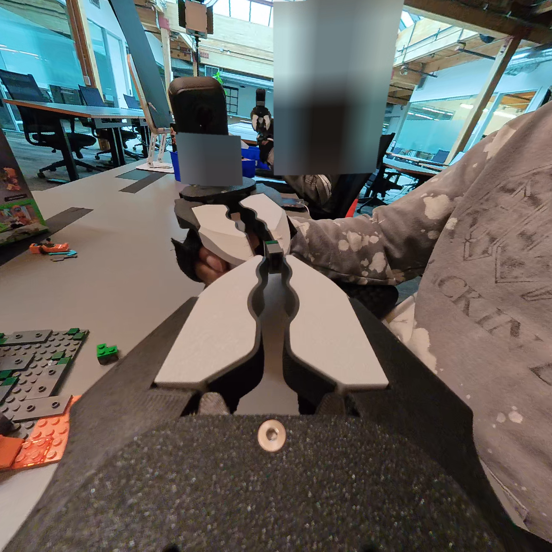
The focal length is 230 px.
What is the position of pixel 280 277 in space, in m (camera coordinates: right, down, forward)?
(0.008, 0.003, 0.416)

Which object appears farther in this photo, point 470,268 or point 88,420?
point 470,268

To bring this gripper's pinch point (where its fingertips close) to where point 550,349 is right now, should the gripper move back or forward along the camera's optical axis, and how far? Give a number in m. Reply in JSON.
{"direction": "forward", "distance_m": 0.064}

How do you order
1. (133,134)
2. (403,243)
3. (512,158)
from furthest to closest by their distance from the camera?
1. (133,134)
2. (403,243)
3. (512,158)

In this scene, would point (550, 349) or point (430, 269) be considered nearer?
point (550, 349)

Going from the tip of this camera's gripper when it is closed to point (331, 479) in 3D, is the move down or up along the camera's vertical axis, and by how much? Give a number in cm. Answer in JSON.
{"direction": "down", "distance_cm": 4.7}

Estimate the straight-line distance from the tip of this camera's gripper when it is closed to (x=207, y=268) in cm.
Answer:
9.0

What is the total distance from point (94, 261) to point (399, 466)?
18.12 inches

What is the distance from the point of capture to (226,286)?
10.0 centimetres

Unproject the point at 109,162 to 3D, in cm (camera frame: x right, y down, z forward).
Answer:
(-258.1, -176.3, 358.2)

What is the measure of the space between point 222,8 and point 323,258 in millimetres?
7328

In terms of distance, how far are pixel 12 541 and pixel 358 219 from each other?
43.3 centimetres

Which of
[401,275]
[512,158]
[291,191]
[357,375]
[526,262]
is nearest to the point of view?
[357,375]

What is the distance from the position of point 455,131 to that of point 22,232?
6.634 meters

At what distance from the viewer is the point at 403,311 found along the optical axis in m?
0.382

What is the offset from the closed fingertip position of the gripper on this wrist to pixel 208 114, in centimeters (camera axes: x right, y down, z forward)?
(-5.7, -12.9, 5.5)

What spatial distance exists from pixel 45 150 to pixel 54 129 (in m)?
1.715

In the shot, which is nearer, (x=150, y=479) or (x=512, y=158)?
(x=150, y=479)

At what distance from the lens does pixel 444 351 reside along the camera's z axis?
0.865ft

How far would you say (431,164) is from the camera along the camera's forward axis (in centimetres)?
405.5

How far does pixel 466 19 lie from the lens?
3.554 meters

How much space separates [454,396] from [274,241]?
4.22 inches

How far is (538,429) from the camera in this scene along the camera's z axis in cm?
19.9

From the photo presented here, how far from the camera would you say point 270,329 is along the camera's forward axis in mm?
306

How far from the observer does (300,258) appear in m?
0.359

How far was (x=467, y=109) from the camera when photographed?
4.752 meters

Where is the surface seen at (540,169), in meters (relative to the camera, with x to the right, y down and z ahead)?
(0.284, -0.114, 0.248)
